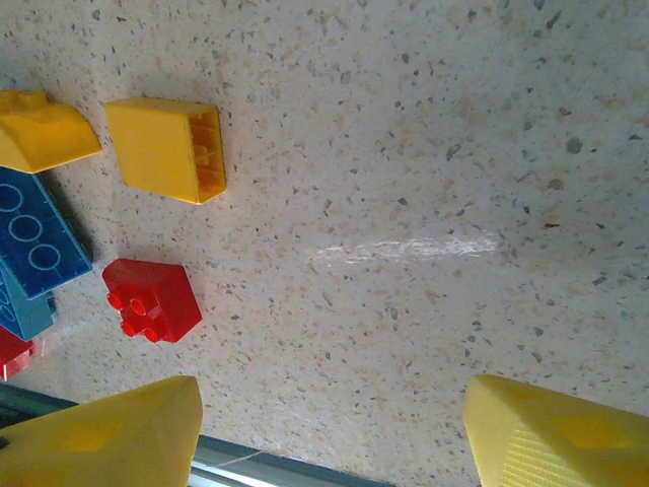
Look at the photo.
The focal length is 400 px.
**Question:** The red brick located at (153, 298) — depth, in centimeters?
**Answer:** 17.5 cm

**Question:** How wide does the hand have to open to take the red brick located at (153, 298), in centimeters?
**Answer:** 3.5 cm

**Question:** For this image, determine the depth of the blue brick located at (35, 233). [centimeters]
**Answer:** 19.2 cm

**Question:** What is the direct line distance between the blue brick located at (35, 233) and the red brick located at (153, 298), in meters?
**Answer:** 0.074 m

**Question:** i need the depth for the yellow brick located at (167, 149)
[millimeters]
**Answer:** 134 mm

